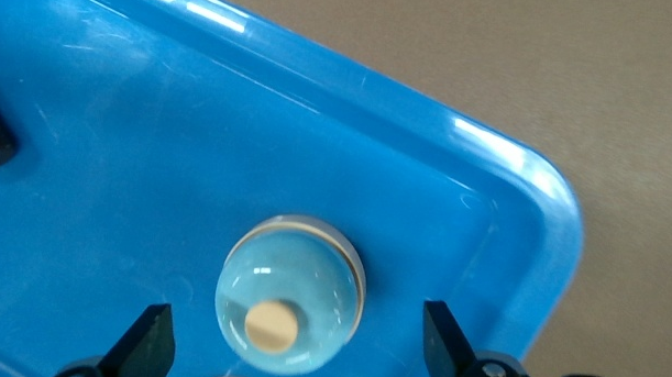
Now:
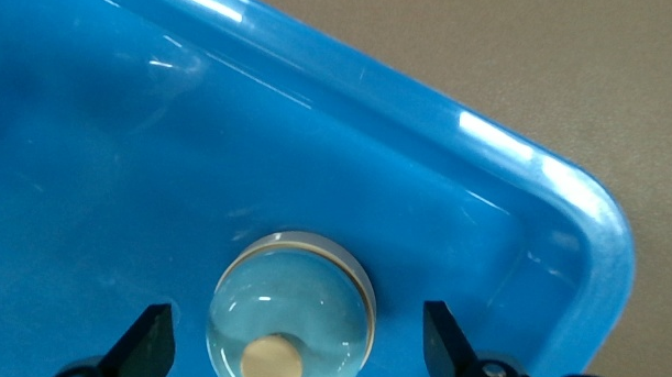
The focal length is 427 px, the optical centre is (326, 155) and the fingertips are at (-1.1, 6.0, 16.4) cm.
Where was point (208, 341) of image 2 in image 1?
[217, 311]
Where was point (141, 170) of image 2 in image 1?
[153, 164]
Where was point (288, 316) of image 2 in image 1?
[286, 285]
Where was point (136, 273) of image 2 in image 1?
[153, 255]
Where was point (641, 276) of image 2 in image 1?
[595, 245]
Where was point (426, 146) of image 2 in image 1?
[406, 137]
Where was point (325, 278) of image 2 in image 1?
[319, 255]
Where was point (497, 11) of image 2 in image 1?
[465, 15]
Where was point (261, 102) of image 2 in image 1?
[261, 102]
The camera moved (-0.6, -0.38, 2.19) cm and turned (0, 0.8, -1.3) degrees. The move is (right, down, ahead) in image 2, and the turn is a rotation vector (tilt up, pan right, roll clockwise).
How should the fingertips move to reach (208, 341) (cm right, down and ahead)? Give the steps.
In image 1: (217, 311)
Lens distortion: small
Corrected for the turn = (217, 311) rotated by (0, -0.8, 1.3) degrees = (207, 309)
Shift in y = 309 - 341 = -32 px
Pixels from centre = 309 - 155 = 154 px
Depth = (focal length * move down - pixels from centre * move ahead) / shift = (427 * (-0.38) - 154 * 2.19) / (-32) = (-162.26 - 337.26) / (-32) = -499.52 / (-32) = 15.6 cm
Right of the camera = (x - centre x) * depth / focal length = (208 - 326) * 15.6 / 427 = -4.3 cm
Down from the camera = (y - centre y) * depth / focal length = (341 - 155) * 15.6 / 427 = 6.8 cm
Offset = (right, down, depth) - fingertips = (-4.3, 6.8, 15.6) - (-1.1, 6.0, 16.4) = (-3.2, 0.8, -0.8) cm
Between the fingers? maybe
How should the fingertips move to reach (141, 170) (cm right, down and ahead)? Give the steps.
In image 1: (153, 164)
Lens distortion: small
Corrected for the turn = (153, 164) rotated by (0, -0.8, 1.3) degrees = (146, 160)
Shift in y = 160 - 170 = -10 px
Pixels from centre = 160 - 155 = 5 px
Depth = (focal length * move down - pixels from centre * move ahead) / shift = (427 * (-0.38) - 5 * 2.19) / (-10) = (-162.26 - 10.95) / (-10) = -173.21 / (-10) = 17.3 cm
Right of the camera = (x - centre x) * depth / focal length = (141 - 326) * 17.3 / 427 = -7.5 cm
Down from the camera = (y - centre y) * depth / focal length = (170 - 155) * 17.3 / 427 = 0.6 cm
Offset = (right, down, depth) - fingertips = (-7.5, 0.6, 17.3) - (-1.1, 6.0, 16.4) = (-6.4, -5.4, 0.9) cm
Between the fingers? no
